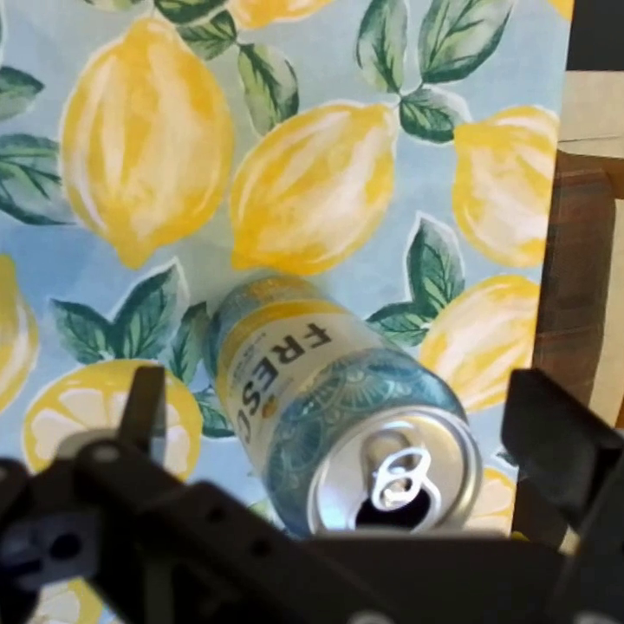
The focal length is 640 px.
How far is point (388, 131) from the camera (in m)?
0.273
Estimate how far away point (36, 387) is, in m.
0.272
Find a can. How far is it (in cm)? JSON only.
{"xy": [345, 414], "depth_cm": 17.4}
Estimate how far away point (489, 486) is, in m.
0.348
